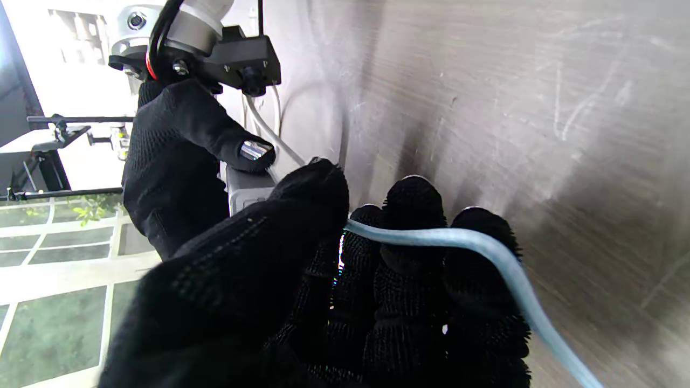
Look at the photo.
(1) how far away is the point at (535, 339) from the camera in this shot
A. 2.5 in
B. 4.5 in
Solution: B
(2) Camera distance of the point at (654, 116)?
A. 3.1 in
B. 1.9 in
Solution: A
(3) How far is the point at (556, 323) from where the picture was taken?
A. 21.5 in
B. 12.5 in
C. 4.2 in
D. 7.3 in
Solution: C
(4) Depth to the point at (364, 264), please.
A. 7.8 in
B. 26.5 in
C. 14.4 in
D. 4.3 in
Solution: D
(5) Tell me the distance from the camera to the point at (658, 135).
A. 6.5 in
B. 3.1 in
Solution: B
(6) At what distance from the camera does the point at (619, 145) appear?
A. 3.4 in
B. 2.3 in
Solution: A
(7) How far does the point at (535, 339) sit from the point at (364, 264)?
A. 2.9 in
B. 0.9 in
C. 1.6 in
Solution: A
